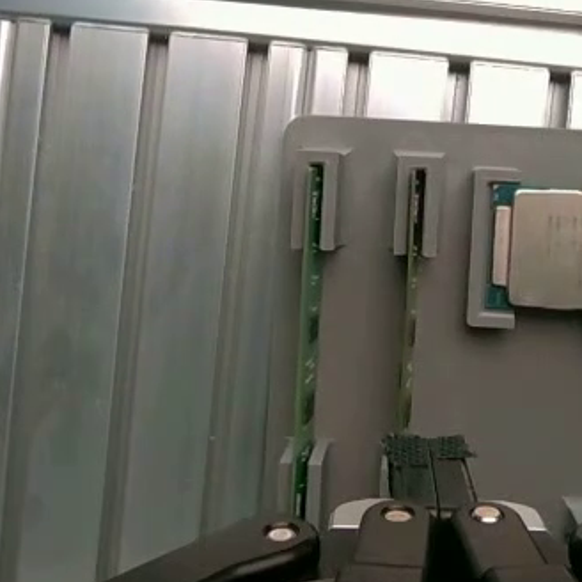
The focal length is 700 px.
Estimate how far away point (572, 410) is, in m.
0.266
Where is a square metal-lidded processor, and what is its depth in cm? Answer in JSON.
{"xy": [561, 256], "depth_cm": 25.2}
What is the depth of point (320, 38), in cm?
27.5
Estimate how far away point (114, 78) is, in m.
0.275
